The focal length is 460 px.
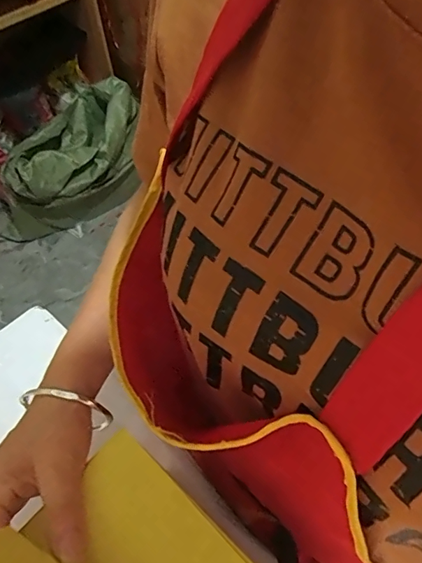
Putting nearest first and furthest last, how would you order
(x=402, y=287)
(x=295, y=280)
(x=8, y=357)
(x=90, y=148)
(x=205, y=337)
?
(x=402, y=287), (x=295, y=280), (x=205, y=337), (x=8, y=357), (x=90, y=148)

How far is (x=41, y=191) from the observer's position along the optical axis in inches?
62.61

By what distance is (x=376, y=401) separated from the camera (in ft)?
0.51

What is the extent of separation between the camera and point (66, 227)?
180.6cm

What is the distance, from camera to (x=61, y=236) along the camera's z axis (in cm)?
181.2

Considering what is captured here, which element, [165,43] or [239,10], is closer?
[239,10]

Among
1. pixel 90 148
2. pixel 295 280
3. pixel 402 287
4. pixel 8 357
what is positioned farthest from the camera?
pixel 90 148

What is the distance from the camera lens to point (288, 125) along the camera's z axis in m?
0.16

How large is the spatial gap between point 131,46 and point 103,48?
0.11 m

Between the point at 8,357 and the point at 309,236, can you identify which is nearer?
the point at 309,236

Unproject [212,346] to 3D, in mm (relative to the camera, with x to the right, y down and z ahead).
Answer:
(1, 28, 202)

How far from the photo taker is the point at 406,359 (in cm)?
14.6

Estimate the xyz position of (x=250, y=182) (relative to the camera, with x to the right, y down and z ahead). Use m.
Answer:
(0.015, -0.037, 0.172)

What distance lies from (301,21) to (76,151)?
5.401 ft

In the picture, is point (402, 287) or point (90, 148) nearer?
point (402, 287)

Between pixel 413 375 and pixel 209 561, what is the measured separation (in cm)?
18.3

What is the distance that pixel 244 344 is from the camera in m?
0.19

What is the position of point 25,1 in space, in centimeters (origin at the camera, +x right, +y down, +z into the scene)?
(-63.9, -96.5, 154.1)

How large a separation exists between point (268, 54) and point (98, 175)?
161.6 cm

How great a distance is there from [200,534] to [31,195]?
1.55m

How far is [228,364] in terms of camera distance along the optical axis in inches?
7.98

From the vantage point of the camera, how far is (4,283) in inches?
66.83

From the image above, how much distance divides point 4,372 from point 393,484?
1.382 ft
